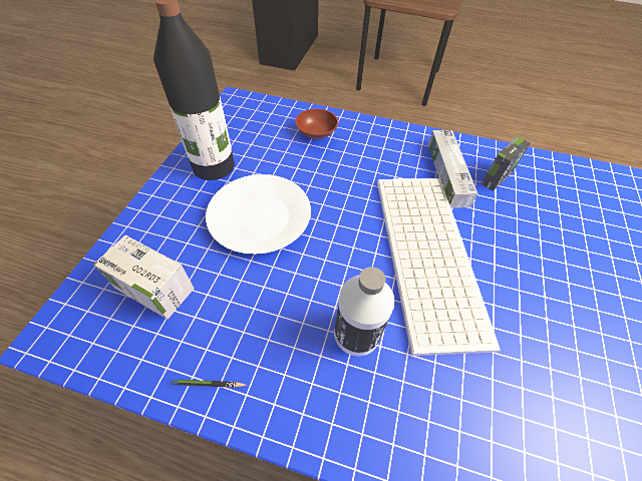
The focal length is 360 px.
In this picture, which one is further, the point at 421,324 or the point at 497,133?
the point at 497,133

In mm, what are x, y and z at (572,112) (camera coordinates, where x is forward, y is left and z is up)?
(1963, -1380, 702)

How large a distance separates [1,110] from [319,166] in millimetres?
2037

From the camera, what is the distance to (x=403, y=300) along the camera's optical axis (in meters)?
0.568

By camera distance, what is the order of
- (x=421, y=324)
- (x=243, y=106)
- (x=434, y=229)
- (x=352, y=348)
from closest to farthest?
(x=352, y=348), (x=421, y=324), (x=434, y=229), (x=243, y=106)

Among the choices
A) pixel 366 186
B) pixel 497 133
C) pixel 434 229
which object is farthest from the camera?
pixel 497 133

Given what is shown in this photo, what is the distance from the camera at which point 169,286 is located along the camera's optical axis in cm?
52.1

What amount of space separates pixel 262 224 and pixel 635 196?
29.97 inches

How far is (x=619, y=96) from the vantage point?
206.9 cm

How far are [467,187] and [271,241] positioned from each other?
0.385 meters

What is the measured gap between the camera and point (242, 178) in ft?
2.325

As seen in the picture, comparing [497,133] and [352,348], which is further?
[497,133]

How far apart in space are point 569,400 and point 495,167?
1.368ft

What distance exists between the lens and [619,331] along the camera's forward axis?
1.839ft

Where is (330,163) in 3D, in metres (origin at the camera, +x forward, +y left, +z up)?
(0.771, -0.021, 0.165)

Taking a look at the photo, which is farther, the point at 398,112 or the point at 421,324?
the point at 398,112

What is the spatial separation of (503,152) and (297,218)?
1.351 ft

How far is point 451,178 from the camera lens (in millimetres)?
695

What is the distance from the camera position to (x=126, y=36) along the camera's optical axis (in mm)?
2345

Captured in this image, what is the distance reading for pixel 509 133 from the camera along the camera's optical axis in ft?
6.034

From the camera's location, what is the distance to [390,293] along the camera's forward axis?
1.472 ft

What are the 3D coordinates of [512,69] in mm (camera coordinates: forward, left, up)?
(2219, -1186, 1061)

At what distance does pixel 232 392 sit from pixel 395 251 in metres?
0.343
